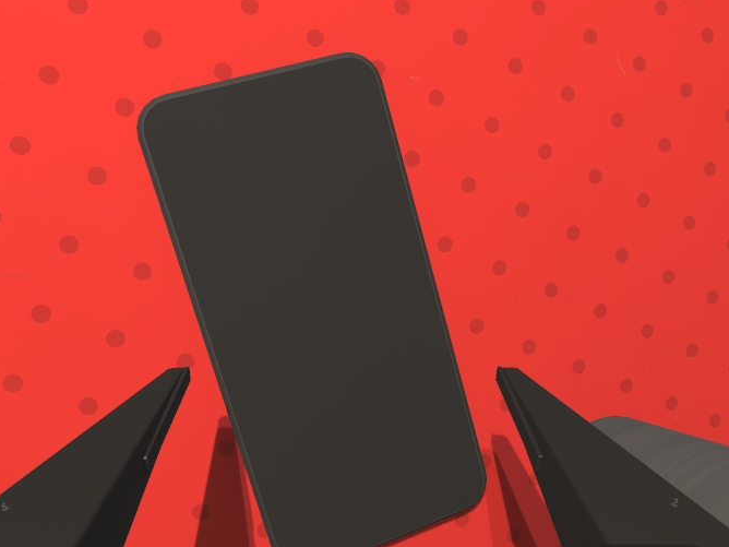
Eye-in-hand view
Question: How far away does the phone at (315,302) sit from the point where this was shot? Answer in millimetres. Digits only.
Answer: 174

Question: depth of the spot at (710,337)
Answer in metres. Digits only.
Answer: 0.220

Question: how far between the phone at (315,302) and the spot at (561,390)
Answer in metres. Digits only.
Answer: 0.097

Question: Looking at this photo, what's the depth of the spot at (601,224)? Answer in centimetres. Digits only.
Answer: 20.5

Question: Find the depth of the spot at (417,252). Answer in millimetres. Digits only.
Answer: 180

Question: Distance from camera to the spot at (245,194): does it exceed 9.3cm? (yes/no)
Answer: Yes.

